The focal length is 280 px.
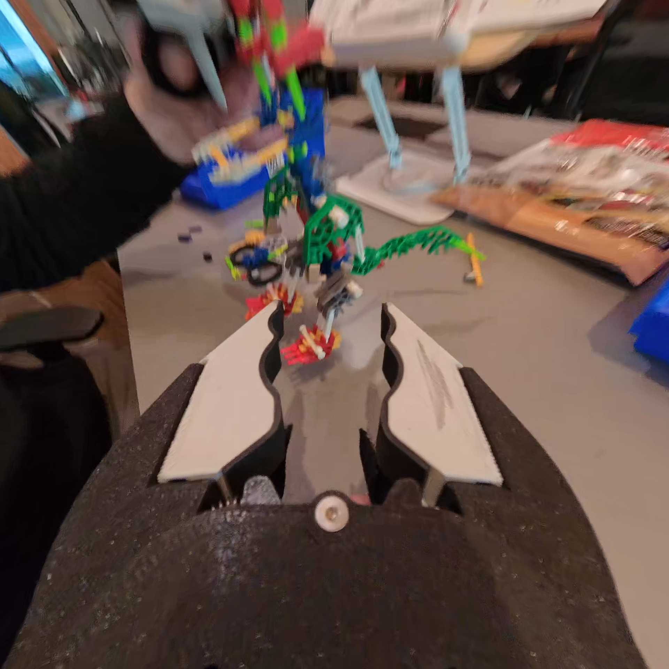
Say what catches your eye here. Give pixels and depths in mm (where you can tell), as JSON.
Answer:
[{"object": "grey table", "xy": [470, 362]}, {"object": "white stand", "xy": [398, 188], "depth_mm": 426}, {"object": "parts bag", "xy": [579, 181], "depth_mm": 354}]

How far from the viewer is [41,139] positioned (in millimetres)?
4076

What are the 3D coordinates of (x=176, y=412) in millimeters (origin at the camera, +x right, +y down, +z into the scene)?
(-42, 21, 75)

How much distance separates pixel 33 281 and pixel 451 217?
51.1 cm

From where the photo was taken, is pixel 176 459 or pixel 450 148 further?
pixel 450 148

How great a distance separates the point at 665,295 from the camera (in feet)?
0.548

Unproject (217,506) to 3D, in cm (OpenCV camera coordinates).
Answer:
(-2.5, 3.7, 6.0)

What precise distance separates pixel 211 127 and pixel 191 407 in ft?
0.852

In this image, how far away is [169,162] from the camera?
27.7 centimetres

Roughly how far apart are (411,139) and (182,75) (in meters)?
0.530

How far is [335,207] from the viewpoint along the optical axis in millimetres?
133

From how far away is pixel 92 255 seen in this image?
32.9cm

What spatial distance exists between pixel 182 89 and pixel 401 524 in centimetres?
24.5

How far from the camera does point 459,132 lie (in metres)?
0.349

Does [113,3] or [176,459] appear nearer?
[176,459]

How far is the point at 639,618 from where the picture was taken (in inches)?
5.11

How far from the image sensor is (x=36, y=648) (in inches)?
1.57

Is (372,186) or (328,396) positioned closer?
(328,396)
